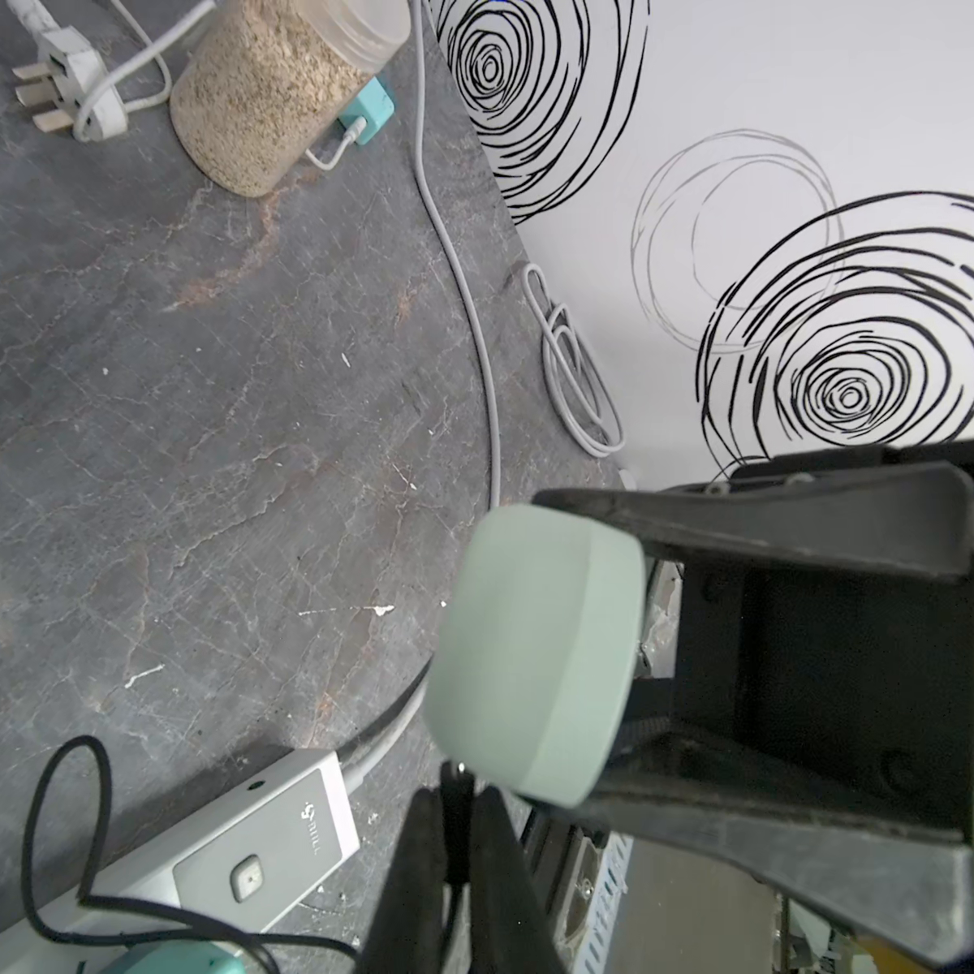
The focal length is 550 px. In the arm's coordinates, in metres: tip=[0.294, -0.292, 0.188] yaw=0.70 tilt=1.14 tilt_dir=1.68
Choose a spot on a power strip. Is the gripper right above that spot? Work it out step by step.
Power strip: at (250, 854)
Spot straight below the gripper: (455, 800)
Gap right in the picture ≈ 0.054 m (measured parallel to the ground, though from here the point appears left of the landing spot)
Gap up in the picture ≈ -0.029 m
Picture right, in the arm's axes = (cos(yaw), sin(yaw)) = (cos(0.70), sin(0.70)) = (0.765, 0.644)
Picture up, in the arm's axes = (-sin(yaw), cos(yaw)) = (-0.644, 0.765)
Move = gap right * picture right + gap up * picture up = 0.054 * (0.765, 0.644) + (-0.029) * (-0.644, 0.765) = (0.060, 0.013) m
Goal = tip + move = (0.294, -0.292) + (0.060, 0.013) = (0.354, -0.279) m
Distance to move = sqrt(0.060^2 + 0.013^2) = 0.061 m
Lined up (within 0.02 m)? 0.061 >= 0.02, so no
